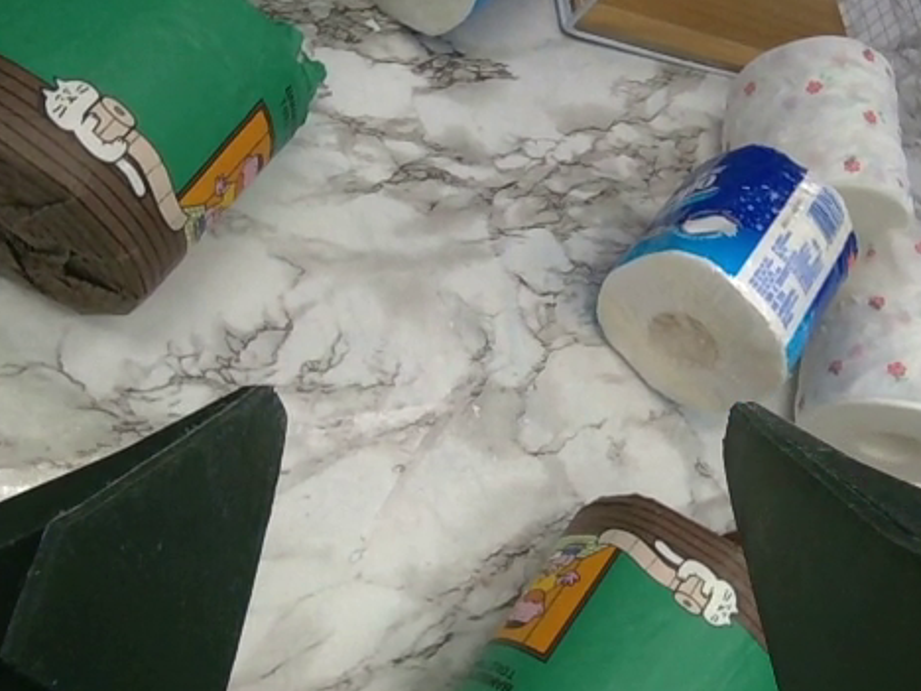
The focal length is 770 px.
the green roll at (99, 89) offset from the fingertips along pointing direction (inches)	5.4
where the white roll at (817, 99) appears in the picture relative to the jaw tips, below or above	above
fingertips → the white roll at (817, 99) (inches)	15.6
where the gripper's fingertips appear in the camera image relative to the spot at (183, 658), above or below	above
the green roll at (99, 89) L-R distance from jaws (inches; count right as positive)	-5.2
